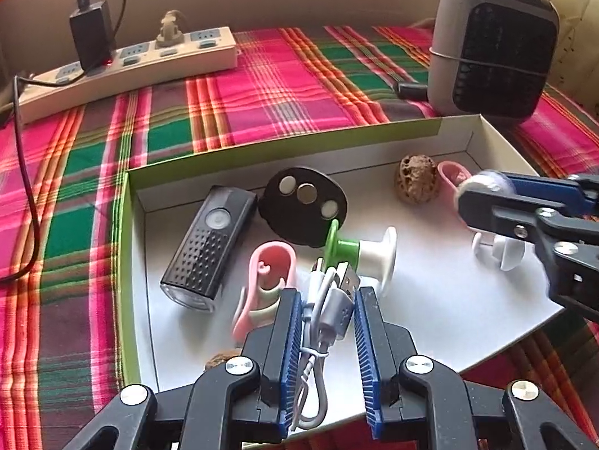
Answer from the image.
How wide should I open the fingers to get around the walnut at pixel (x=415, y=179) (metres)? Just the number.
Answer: 0.03
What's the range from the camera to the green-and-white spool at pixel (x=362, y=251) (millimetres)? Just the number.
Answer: 154
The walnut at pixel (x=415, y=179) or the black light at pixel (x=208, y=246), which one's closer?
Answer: black light
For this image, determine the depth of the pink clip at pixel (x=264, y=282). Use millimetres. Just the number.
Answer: 154
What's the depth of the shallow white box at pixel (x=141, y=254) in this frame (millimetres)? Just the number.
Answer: 164
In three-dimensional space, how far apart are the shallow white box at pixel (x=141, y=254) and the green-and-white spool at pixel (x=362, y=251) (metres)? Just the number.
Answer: 0.11
